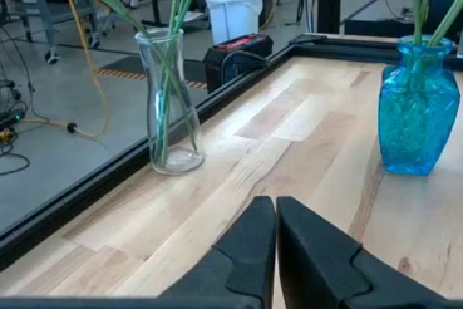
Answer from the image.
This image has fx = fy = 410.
1. With the gripper camera fixed, should the blue vase be shifted right or left to centre it horizontally?
Left
2. Quick check: is the blue vase too wide for fingers that open to 3.2 centimeters?
Yep
